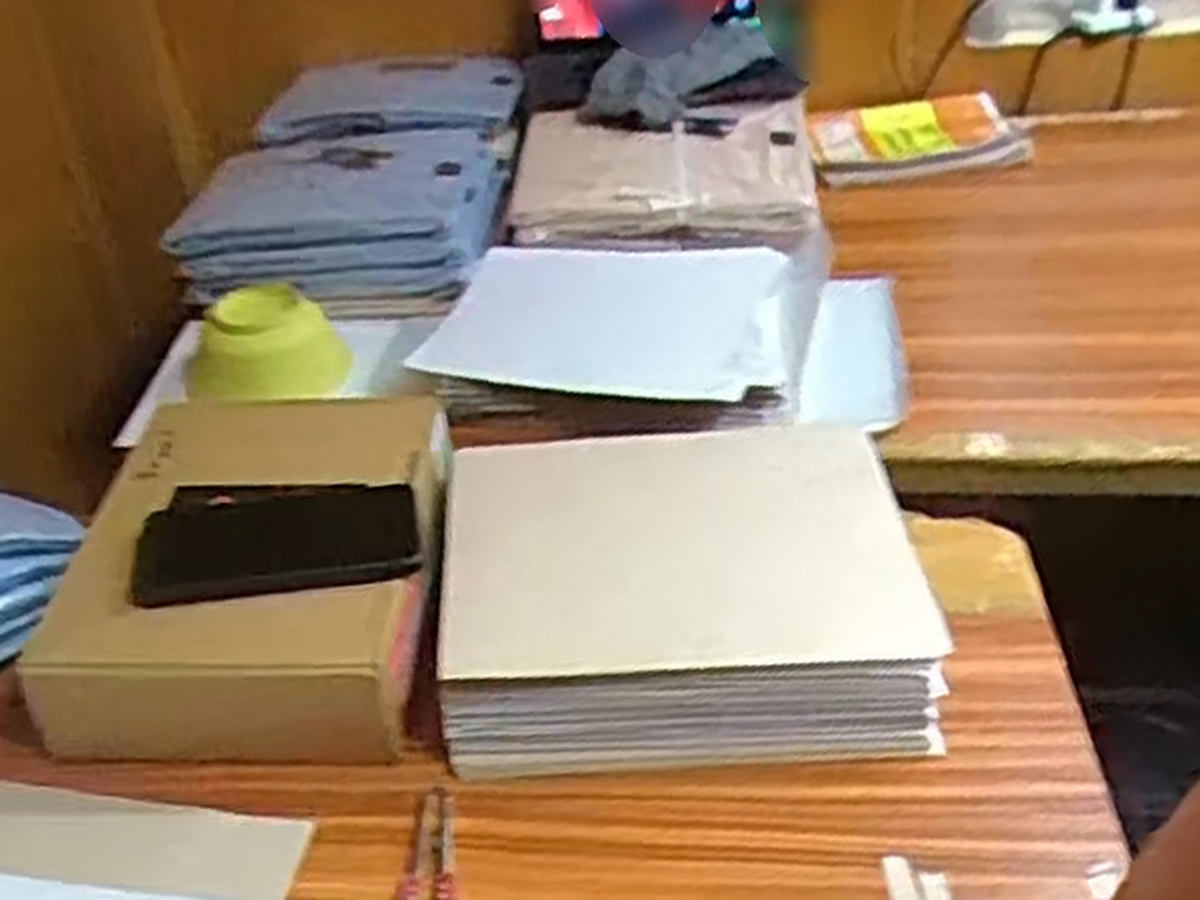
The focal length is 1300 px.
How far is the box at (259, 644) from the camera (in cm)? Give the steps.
Edges: (17, 657), (418, 657)
Physical size ≈ 25.0 cm
Size in pixels = 418 - 17 = 401 px
Distance = focal length × physical size / size in pixels = 1300 × 25.0 / 401 = 81.0 cm
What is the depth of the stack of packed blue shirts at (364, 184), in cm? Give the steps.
Edges: (166, 230), (496, 230)
Physical size ≈ 31.7 cm
Size in pixels = 496 - 166 = 330 px
Distance = focal length × physical size / size in pixels = 1300 × 31.7 / 330 = 124.9 cm
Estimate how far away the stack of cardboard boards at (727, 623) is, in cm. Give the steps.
Edges: (437, 630), (939, 604)
Physical size ≈ 29.6 cm
Size in pixels = √((939 - 437)² + (630 - 604)²) = 503 px
Distance = focal length × physical size / size in pixels = 1300 × 29.6 / 503 = 76.5 cm
